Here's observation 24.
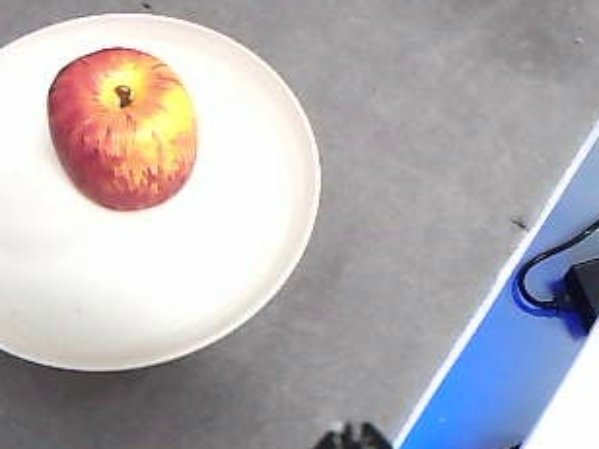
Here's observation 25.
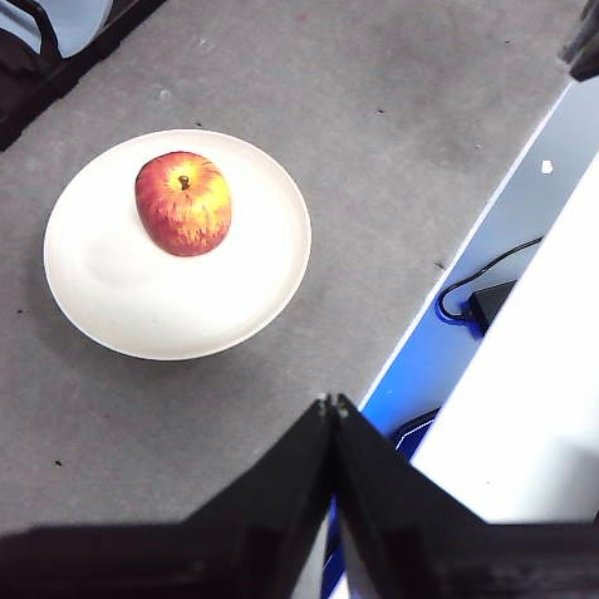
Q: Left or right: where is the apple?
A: Left.
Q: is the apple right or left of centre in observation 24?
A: Left.
